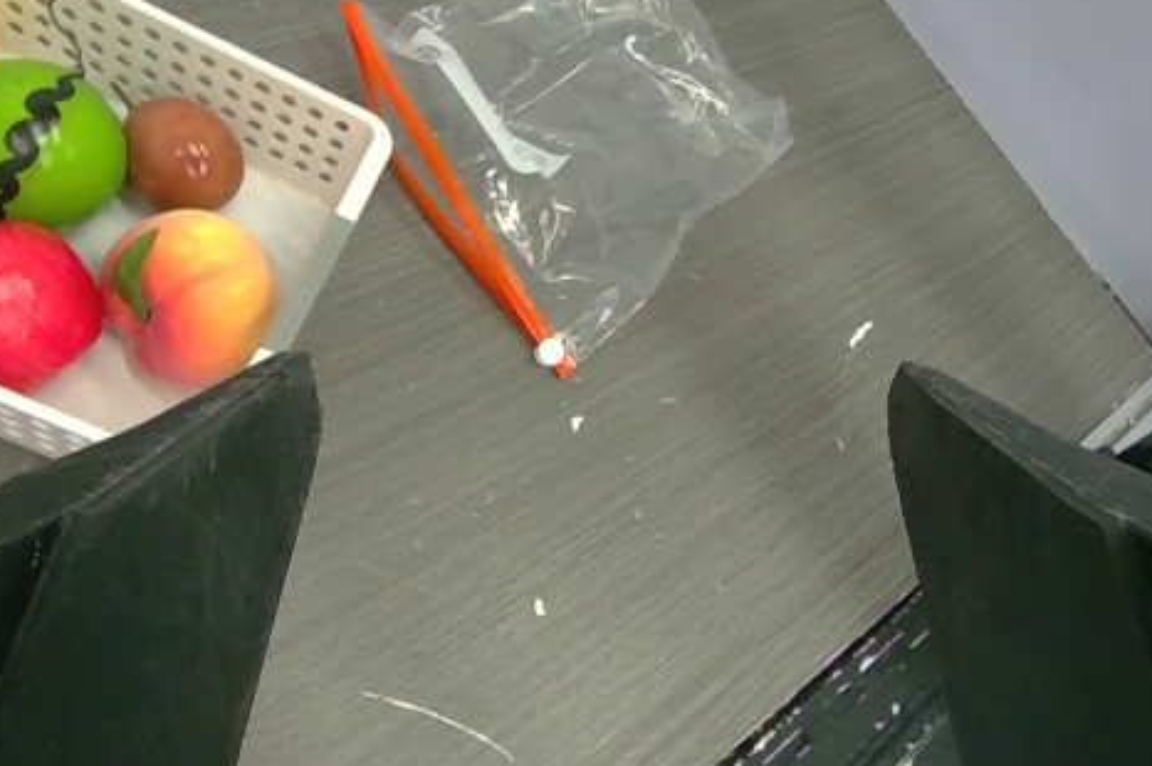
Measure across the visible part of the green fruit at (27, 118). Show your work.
Physical span ~ 7.4 cm
Edges: (27, 60), (27, 221)
Span in pixels = 221 - 60 = 161 px
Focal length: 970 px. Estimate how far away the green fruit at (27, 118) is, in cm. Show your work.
Distance = focal length * physical span / span in pixels = 970 * 7.4 / 161 = 44.6 cm
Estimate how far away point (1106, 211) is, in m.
0.878
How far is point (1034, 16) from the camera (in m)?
0.864
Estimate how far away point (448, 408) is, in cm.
53.4
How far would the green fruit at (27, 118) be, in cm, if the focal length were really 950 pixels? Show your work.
Distance = focal length * physical span / span in pixels = 950 * 7.4 / 161 = 43.7 cm
